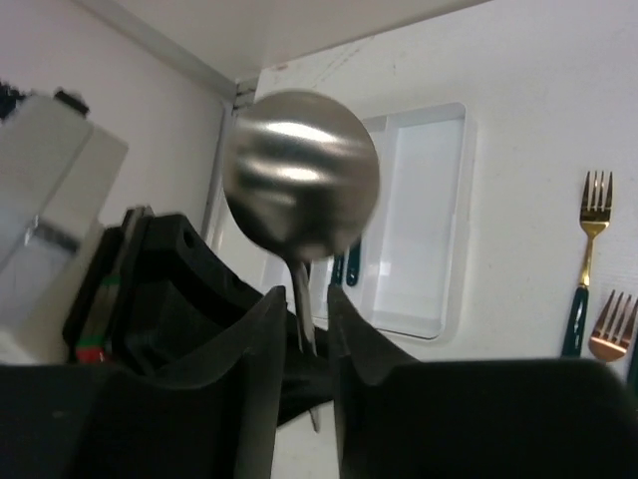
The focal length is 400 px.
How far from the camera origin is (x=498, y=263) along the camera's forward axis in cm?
40.8

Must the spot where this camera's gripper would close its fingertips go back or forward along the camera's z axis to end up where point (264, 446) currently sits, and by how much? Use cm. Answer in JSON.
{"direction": "back", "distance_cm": 3.3}

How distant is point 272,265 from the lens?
1.946 ft

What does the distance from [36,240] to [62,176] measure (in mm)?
16

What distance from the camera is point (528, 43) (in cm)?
43.9

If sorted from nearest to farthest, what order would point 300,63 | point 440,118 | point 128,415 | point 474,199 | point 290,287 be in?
point 128,415 → point 474,199 → point 440,118 → point 290,287 → point 300,63

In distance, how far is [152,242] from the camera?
14.1 cm

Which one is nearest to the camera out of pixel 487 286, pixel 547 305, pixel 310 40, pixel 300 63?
pixel 547 305

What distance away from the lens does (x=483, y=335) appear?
0.401 meters

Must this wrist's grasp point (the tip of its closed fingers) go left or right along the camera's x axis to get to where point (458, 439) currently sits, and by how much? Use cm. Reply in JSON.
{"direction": "right", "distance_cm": 1.6}

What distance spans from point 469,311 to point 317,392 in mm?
273

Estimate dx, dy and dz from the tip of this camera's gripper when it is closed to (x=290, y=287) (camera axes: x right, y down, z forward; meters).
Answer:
(-0.039, 0.047, 0.427)

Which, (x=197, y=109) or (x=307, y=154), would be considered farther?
(x=197, y=109)

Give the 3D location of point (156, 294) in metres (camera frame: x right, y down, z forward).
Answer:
(-0.053, 0.017, 0.126)

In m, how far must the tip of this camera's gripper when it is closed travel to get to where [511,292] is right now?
0.317

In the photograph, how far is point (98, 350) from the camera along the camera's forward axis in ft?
0.380

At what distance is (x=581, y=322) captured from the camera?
0.349 m

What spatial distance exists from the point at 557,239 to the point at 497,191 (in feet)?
0.261

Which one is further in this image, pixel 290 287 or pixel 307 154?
pixel 290 287

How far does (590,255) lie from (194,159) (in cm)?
70.0

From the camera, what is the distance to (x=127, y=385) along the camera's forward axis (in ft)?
0.132

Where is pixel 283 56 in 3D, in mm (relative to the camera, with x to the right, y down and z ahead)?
(-65, -324, 685)

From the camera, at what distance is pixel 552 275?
37.6cm

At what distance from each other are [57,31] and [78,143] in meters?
0.677

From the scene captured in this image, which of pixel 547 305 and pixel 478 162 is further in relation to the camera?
pixel 478 162

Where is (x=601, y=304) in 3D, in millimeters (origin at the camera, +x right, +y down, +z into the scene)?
(250, 56, 347)

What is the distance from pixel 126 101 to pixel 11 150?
2.300 feet
